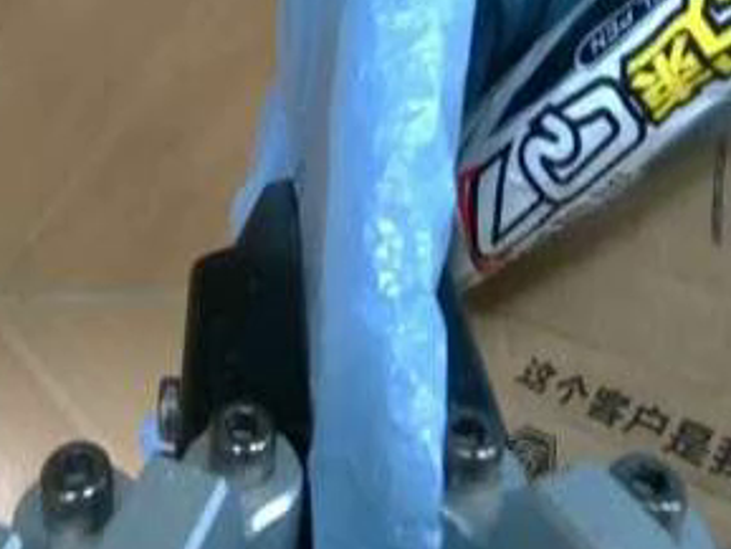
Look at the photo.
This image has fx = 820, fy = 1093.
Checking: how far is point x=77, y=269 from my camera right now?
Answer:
76.5 centimetres
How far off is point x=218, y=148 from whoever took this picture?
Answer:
83.9 centimetres
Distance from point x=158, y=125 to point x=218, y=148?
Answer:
6.5 centimetres
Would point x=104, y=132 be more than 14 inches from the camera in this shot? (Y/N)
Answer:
Y
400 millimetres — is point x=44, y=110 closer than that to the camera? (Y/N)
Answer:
N
